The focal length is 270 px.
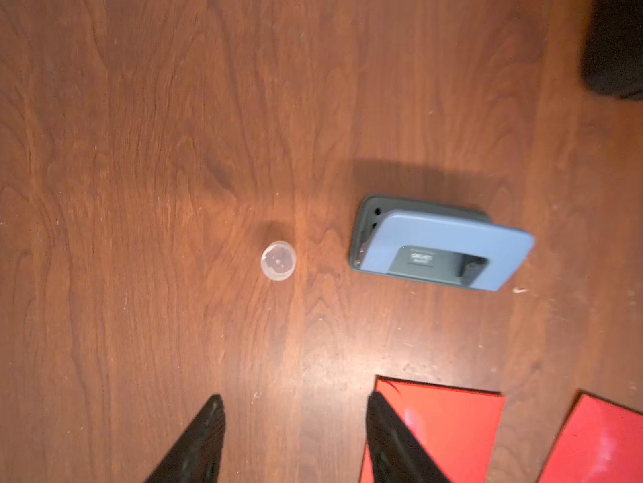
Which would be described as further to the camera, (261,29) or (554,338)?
(554,338)

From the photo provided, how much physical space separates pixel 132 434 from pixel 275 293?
0.176 metres

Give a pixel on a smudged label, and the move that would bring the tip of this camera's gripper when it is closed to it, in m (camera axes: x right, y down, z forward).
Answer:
(421, 256), offset (0.086, -0.041, 0.130)

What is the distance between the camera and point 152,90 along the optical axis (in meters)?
0.212

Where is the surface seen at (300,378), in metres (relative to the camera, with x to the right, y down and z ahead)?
(-0.019, 0.112, 0.232)

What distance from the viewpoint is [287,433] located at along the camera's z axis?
0.234m

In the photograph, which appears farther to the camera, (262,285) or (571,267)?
(571,267)

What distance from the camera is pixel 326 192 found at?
226mm

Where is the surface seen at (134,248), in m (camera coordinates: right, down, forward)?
(-0.157, 0.006, 0.213)

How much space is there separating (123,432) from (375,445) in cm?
25.8

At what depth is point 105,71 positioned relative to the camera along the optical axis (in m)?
0.208

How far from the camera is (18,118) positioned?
7.97 inches

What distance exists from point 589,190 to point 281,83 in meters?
0.266

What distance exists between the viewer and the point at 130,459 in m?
0.225

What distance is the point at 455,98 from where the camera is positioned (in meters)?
0.233

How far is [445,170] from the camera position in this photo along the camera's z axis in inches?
9.17

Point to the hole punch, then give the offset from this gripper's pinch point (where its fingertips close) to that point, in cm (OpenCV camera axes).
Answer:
[445,236], offset (8.6, -5.5, 8.7)

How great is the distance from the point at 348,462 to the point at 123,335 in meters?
0.224
